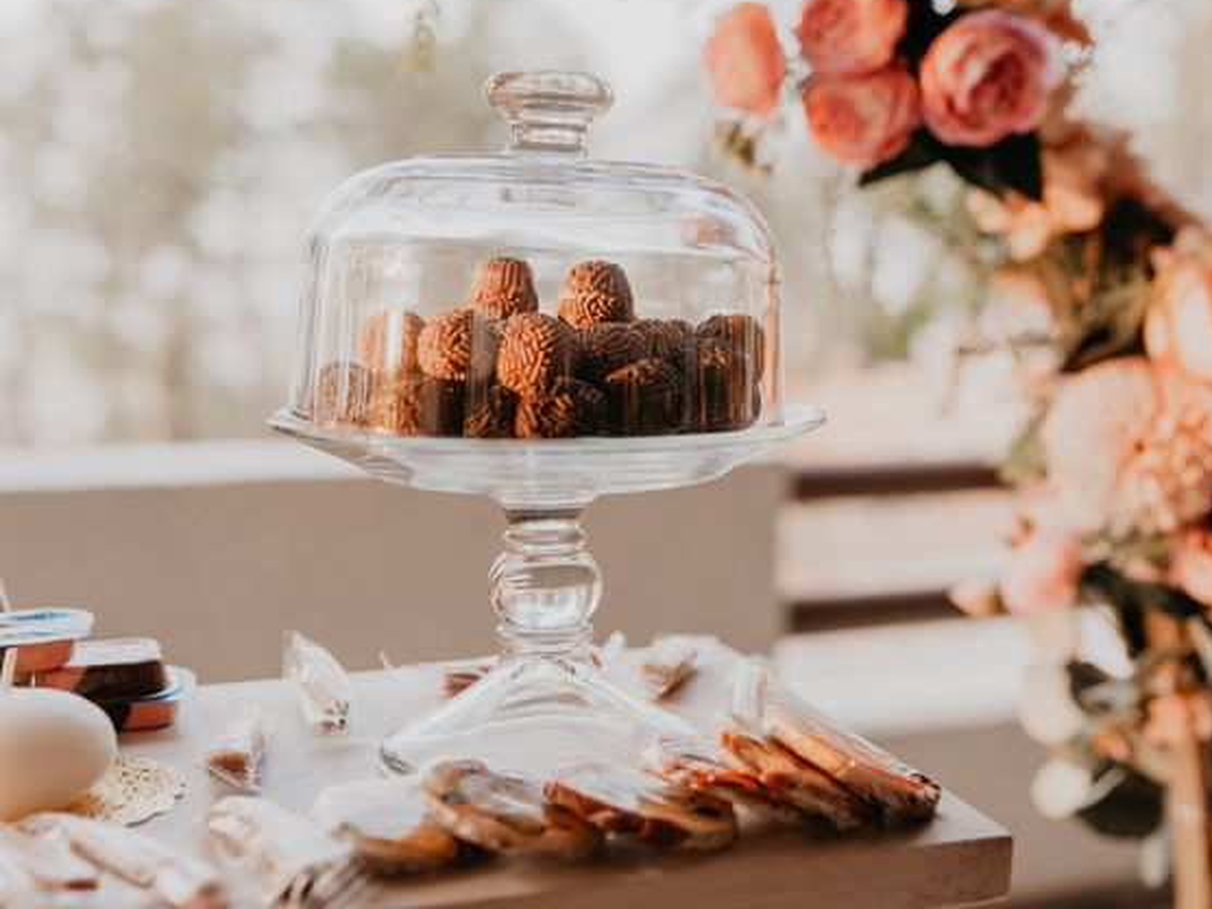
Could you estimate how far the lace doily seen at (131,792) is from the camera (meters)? 1.085 m.
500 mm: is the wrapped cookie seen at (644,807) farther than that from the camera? Yes.
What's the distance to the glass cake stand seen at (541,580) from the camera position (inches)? 45.6 in.
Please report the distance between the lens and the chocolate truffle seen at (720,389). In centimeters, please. 112.1 cm.
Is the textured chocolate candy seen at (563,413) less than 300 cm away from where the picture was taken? Yes.
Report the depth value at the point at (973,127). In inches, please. 43.3 in.
